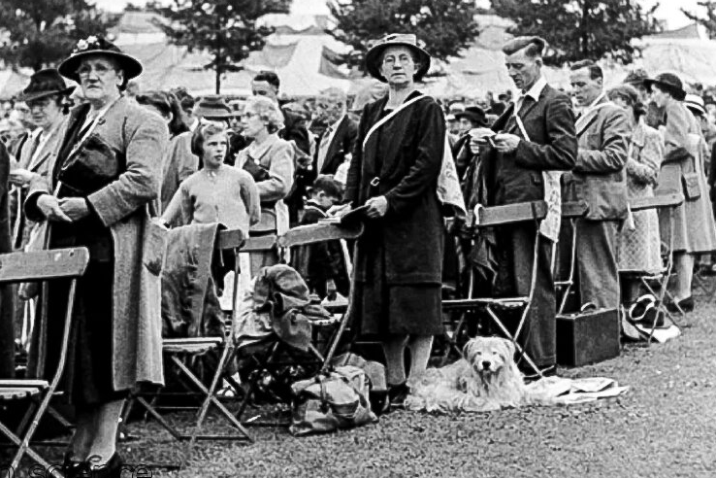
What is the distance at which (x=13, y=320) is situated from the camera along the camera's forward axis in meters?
5.63

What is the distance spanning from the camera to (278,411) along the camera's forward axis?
21.4 ft

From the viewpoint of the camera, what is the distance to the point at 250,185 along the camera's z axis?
7.09 meters

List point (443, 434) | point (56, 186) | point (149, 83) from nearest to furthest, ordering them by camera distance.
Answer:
point (56, 186), point (443, 434), point (149, 83)

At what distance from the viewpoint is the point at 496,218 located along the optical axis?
23.3 ft

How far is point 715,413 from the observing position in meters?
6.22

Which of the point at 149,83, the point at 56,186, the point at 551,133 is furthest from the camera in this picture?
the point at 149,83

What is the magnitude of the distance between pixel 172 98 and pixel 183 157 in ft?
1.93

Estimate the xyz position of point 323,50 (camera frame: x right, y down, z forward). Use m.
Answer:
(-0.36, -1.97, 13.17)

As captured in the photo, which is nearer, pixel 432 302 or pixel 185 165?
pixel 432 302

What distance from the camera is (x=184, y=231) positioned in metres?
6.12

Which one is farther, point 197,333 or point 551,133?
point 551,133

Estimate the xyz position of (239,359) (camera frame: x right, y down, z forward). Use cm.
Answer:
(-64, 65, 678)

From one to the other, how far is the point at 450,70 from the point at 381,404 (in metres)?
6.57

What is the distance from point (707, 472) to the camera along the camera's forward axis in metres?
5.24

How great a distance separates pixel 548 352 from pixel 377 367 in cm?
135

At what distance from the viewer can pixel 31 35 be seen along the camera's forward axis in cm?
1332

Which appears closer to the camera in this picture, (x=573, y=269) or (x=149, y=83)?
(x=573, y=269)

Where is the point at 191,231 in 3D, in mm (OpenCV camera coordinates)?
(-804, -35, 6095)

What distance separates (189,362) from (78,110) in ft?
6.03

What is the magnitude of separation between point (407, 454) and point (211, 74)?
21.9 ft

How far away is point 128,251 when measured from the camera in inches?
197

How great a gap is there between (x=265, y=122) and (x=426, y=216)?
1829mm
